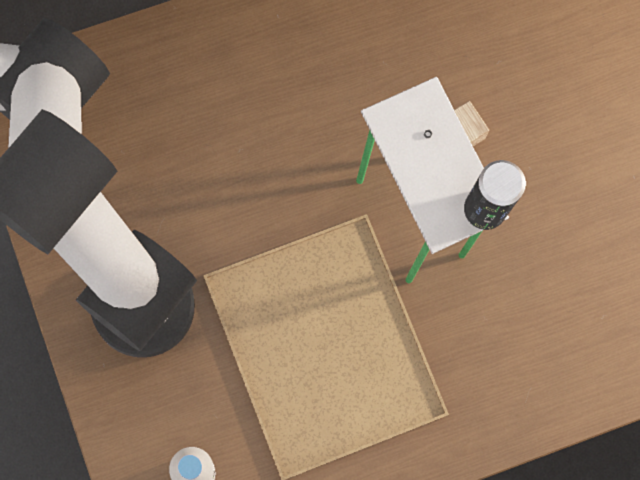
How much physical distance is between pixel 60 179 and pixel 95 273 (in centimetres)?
21.7

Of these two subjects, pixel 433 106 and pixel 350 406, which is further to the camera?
pixel 350 406

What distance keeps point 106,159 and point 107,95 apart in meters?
0.543

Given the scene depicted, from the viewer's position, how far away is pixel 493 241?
6.937ft

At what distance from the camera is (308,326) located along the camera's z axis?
6.804 ft

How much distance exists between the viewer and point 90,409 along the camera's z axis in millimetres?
2040

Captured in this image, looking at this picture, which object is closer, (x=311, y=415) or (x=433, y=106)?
(x=433, y=106)

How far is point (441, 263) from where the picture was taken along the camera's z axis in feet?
6.904

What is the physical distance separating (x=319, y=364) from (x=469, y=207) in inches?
15.61

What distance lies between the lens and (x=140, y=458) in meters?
2.028

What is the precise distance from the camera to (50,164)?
1.584 m

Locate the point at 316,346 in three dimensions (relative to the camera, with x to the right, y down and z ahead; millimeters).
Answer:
(-5, 147, 2068)

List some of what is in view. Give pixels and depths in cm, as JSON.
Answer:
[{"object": "can", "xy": [494, 194], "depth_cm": 168.9}]

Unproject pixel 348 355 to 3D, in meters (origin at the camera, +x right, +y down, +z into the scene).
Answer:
(0.039, 0.159, 2.068)

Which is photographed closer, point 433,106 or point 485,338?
point 433,106

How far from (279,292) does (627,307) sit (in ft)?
1.604

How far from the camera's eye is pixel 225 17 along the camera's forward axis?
7.116ft

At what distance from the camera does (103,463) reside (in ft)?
6.643
